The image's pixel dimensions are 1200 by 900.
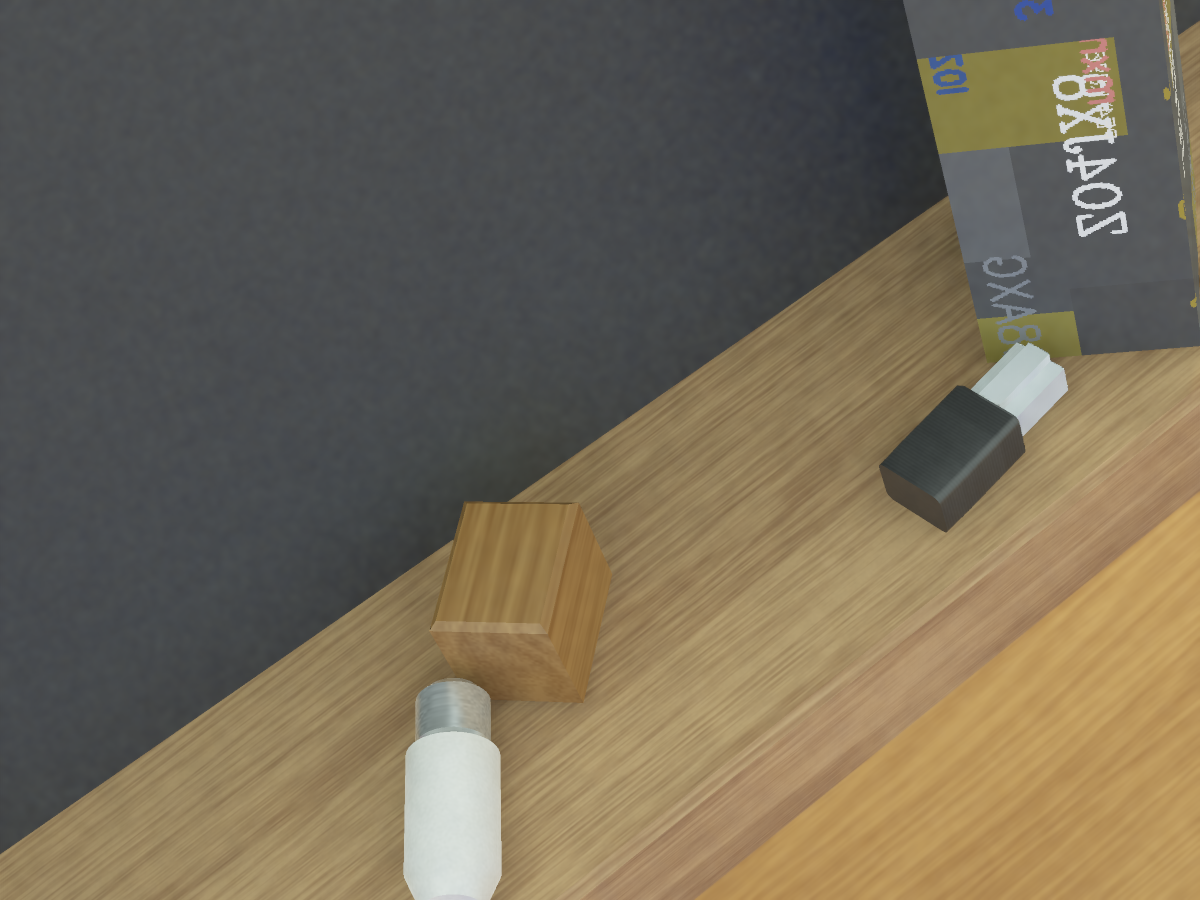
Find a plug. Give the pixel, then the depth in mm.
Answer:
[452, 796], 445 mm

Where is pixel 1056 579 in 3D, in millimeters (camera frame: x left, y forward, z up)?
(-88, 482, -25)

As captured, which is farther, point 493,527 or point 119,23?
point 493,527

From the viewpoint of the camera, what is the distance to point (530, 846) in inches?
17.91

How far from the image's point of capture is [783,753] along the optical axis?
18.12 inches

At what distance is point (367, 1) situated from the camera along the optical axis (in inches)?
16.13

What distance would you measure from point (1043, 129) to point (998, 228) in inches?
1.07

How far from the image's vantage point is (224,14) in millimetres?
396

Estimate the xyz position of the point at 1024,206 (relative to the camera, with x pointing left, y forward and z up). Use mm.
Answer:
(-77, 454, 44)

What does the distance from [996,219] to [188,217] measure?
0.147 meters

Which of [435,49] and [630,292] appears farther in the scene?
[630,292]

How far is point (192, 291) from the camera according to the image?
42.7cm

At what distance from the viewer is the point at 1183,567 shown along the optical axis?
1.253 m

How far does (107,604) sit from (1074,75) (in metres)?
0.197

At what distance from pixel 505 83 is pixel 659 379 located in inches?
3.57

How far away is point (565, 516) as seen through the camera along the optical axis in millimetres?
463

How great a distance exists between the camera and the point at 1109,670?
1.229 m
